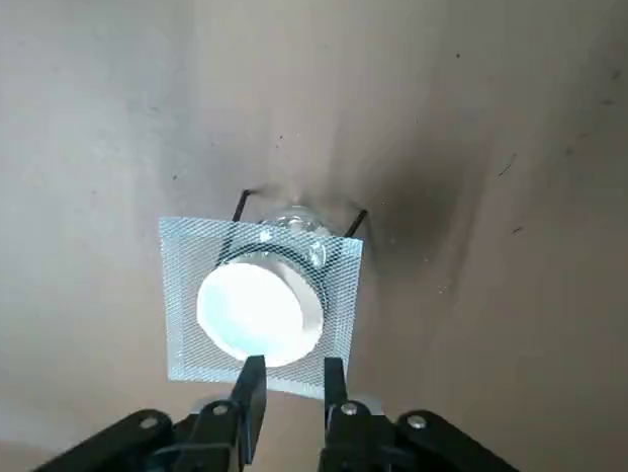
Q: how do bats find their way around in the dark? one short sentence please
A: many bats make high-pitched calls and listen for the echoes.
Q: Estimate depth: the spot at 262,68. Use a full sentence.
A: The distance between the lens and the spot at 262,68 is 32.0 cm.
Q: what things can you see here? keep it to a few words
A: mesh square, white round-topped glass item, dark stand, gripper
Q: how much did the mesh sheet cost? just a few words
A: can't tell from a photo
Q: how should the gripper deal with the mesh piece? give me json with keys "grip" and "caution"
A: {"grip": "pinch it lightly by a free edge", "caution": "don't bend it or knock whatever is next to it"}
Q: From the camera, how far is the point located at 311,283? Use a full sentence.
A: Measured from the camera, the point located at 311,283 is 24.3 cm away.
